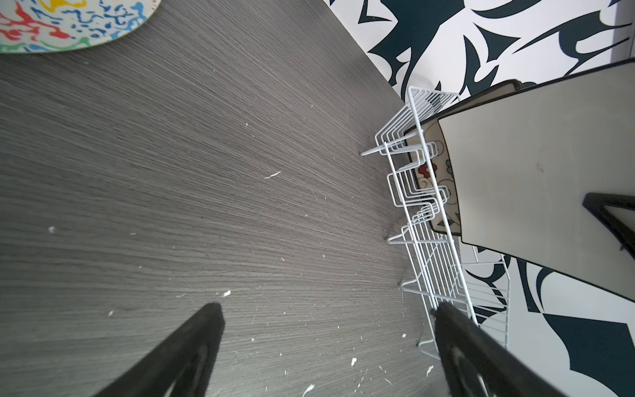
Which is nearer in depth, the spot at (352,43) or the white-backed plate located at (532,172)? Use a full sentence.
In this photo, of the spot at (352,43) and the white-backed plate located at (532,172), the one closer to the camera is the white-backed plate located at (532,172).
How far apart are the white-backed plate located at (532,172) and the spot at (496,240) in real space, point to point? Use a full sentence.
Between the white-backed plate located at (532,172) and the spot at (496,240), the distance is 12.9 centimeters.
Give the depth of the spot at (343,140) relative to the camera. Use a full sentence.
The camera sees the spot at (343,140) at a depth of 35.6 centimeters.
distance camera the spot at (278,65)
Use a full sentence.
The picture puts the spot at (278,65) at a depth of 28.3 centimeters.
